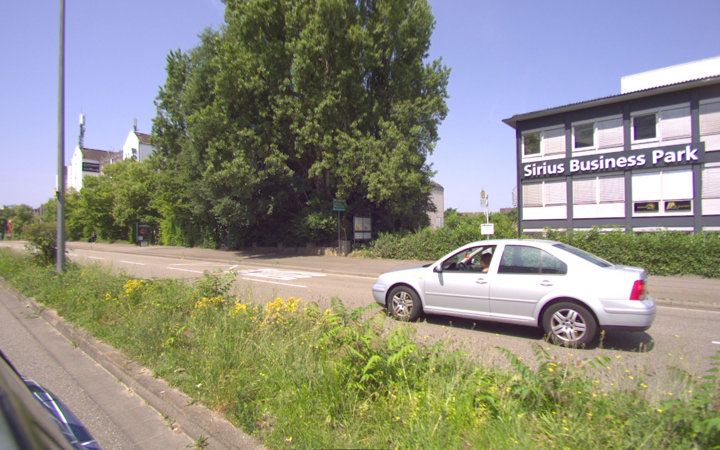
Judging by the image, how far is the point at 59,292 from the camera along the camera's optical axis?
702 centimetres

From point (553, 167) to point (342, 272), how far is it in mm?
18979

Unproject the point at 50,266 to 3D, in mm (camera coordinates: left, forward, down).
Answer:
(7982, 9830, 1085)

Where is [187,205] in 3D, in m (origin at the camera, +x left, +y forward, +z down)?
(14.23, 31.90, -1.53)

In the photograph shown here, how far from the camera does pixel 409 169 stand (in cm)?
2099

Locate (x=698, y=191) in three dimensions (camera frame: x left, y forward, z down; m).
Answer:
(-19.44, 21.11, -1.74)

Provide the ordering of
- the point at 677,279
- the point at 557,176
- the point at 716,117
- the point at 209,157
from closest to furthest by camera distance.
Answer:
the point at 677,279
the point at 209,157
the point at 716,117
the point at 557,176

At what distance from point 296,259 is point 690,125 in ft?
78.1

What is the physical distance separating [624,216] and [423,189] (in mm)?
13279

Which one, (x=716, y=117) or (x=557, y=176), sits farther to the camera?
(x=557, y=176)

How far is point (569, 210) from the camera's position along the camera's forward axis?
25395 millimetres

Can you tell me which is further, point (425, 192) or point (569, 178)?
point (569, 178)

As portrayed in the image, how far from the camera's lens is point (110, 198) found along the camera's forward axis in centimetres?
4443

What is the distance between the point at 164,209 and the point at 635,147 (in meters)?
36.9

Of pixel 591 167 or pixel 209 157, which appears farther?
pixel 591 167

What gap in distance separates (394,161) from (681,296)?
15.1m

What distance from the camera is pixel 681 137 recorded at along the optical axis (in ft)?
71.5

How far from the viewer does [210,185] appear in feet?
75.0

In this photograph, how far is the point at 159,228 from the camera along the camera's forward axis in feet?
125

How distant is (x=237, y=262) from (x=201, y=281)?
7479 mm

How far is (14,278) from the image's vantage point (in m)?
9.52

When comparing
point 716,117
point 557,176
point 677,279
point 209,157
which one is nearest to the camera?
point 677,279

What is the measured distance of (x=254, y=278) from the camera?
1292 centimetres
